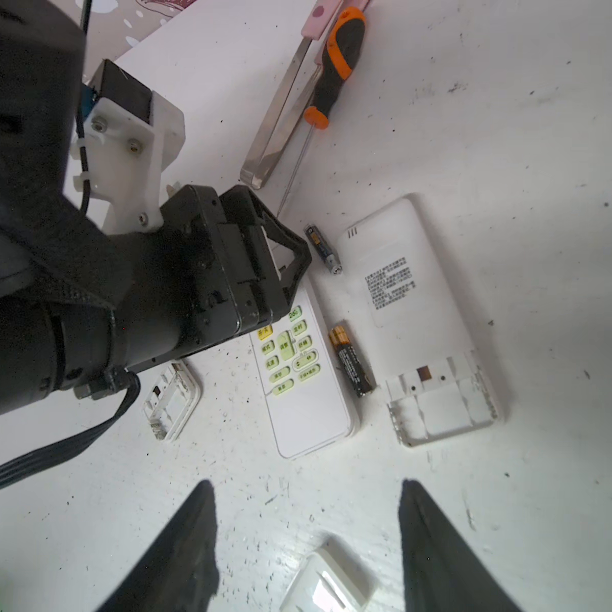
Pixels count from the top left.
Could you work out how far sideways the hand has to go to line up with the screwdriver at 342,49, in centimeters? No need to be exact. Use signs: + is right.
+3
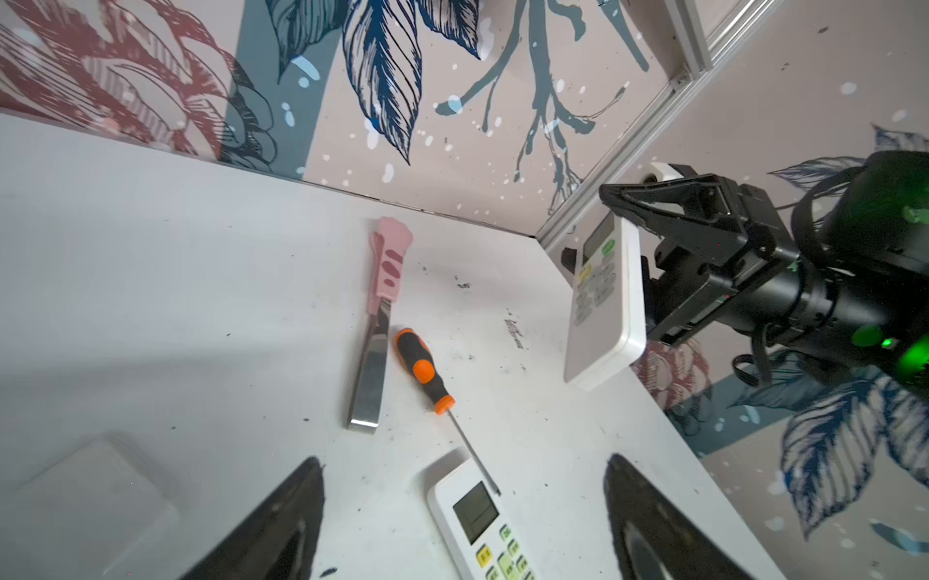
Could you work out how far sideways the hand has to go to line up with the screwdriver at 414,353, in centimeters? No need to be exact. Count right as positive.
-4
